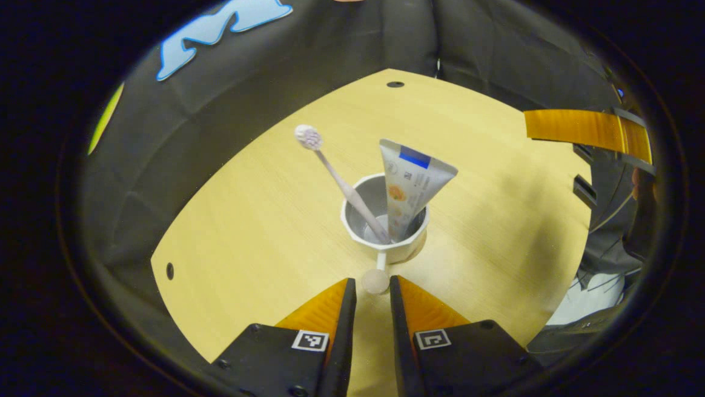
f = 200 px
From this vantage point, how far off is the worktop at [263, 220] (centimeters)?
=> 29 cm.
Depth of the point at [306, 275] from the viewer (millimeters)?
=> 235 mm.
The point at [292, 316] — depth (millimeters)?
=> 87 mm.
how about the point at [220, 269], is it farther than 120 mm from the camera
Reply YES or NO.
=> YES.
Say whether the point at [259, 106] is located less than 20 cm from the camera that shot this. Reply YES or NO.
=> NO.
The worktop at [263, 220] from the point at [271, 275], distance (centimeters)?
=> 10 cm.
